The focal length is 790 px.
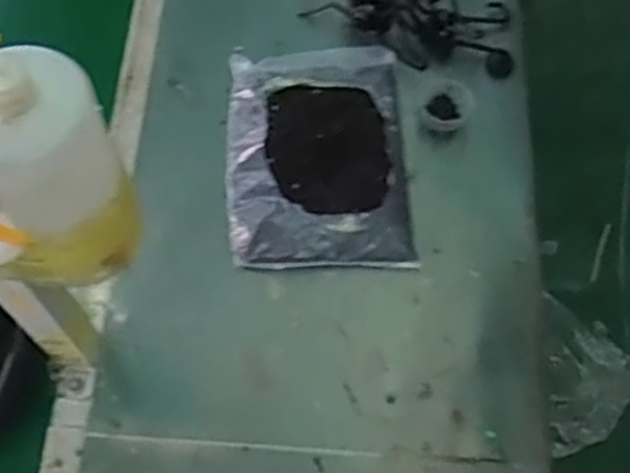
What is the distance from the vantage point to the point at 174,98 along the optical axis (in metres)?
1.021

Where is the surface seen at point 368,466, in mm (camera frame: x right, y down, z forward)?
(56, 240, 823)

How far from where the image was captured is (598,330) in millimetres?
1652

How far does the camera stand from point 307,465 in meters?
0.826

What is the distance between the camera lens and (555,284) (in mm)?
1723

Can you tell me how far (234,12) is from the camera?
1.089 meters

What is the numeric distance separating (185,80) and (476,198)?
1.329 feet

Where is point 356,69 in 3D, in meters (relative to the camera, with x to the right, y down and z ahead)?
(0.054, -0.221, 1.046)

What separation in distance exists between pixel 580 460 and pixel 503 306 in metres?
0.781

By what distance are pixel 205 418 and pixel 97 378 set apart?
0.128m

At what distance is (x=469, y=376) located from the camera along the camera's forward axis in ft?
2.823

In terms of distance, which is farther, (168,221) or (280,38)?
(280,38)

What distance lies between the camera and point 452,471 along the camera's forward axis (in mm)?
819

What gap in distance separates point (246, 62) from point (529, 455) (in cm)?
58.1

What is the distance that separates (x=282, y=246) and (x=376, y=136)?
0.600 ft

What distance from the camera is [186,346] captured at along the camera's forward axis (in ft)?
2.869

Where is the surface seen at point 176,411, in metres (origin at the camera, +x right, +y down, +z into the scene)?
(-0.151, 0.190, 0.848)

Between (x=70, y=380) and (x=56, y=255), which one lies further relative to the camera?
(x=70, y=380)

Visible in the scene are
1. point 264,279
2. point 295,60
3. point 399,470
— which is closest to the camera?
point 399,470

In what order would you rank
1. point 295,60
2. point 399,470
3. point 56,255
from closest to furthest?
point 56,255
point 399,470
point 295,60

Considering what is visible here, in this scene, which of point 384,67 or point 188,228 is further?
point 384,67

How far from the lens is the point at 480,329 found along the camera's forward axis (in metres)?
0.881

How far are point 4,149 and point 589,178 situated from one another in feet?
5.591
